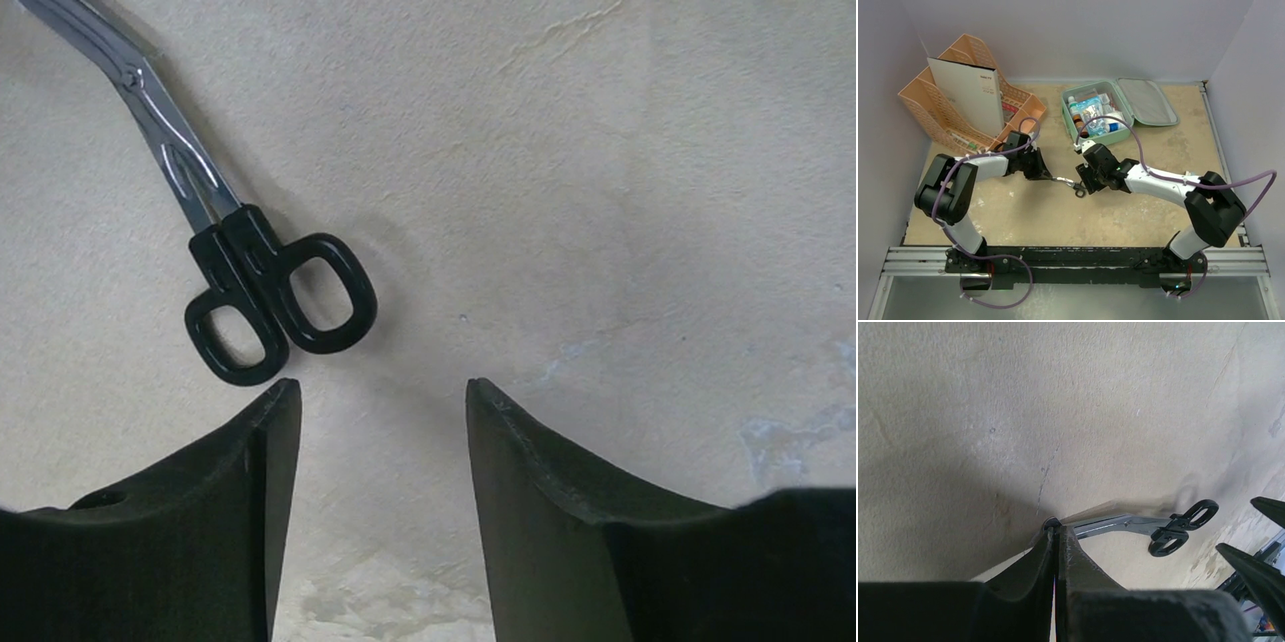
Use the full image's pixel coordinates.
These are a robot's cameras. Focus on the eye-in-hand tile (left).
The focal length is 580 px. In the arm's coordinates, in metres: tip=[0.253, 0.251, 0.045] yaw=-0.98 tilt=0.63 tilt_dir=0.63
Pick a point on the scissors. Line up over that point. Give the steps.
Scissors: pixel (254, 286)
Where the gripper would land: (388, 347)
Error right in the picture: about -0.040 m
Error up in the picture: about 0.021 m
Picture right, in the arm's axes = (cos(yaw), sin(yaw)) = (cos(-0.98), sin(-0.98)) = (0.557, -0.830)
Picture up, in the arm's axes = (-sin(yaw), cos(yaw)) = (0.830, 0.557)
Move = error right * picture right + error up * picture up = -0.040 * (0.557, -0.830) + 0.021 * (0.830, 0.557) = (-0.005, 0.045) m
New position = tip + move = (0.253, 0.251) + (-0.005, 0.045) = (0.248, 0.296) m
Distance to move = sqrt((-0.005)^2 + 0.045^2) = 0.045 m
Already lined up (within 0.02 m)? 0.045 >= 0.02, so no
